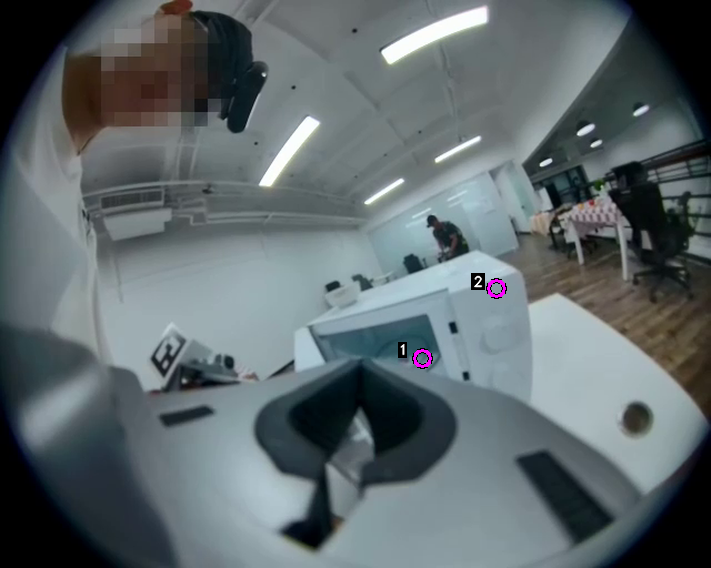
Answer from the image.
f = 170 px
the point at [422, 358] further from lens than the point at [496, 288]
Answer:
Yep
